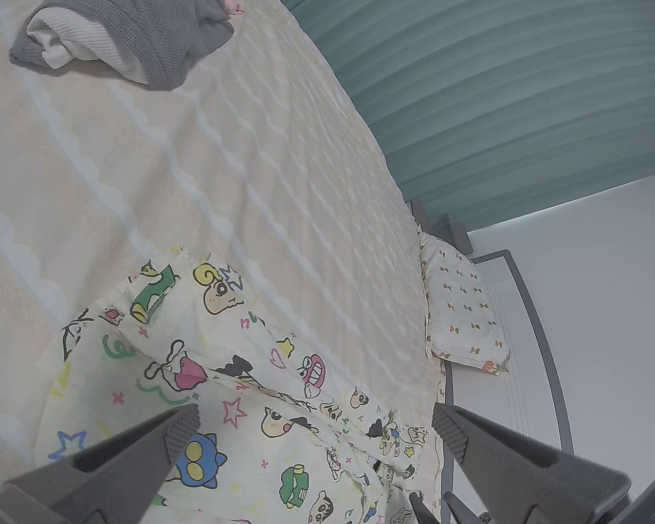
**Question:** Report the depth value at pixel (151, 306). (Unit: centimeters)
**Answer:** About 14.4 centimeters.

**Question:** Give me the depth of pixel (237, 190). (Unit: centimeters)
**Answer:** About 26.7 centimeters.

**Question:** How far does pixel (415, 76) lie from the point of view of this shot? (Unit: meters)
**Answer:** Looks like 1.129 meters.

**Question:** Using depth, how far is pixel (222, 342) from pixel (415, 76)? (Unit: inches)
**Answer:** About 59.4 inches apart.

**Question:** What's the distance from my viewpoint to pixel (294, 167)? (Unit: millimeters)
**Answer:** Depth: 398 millimeters.

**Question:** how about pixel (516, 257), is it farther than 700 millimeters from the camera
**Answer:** yes

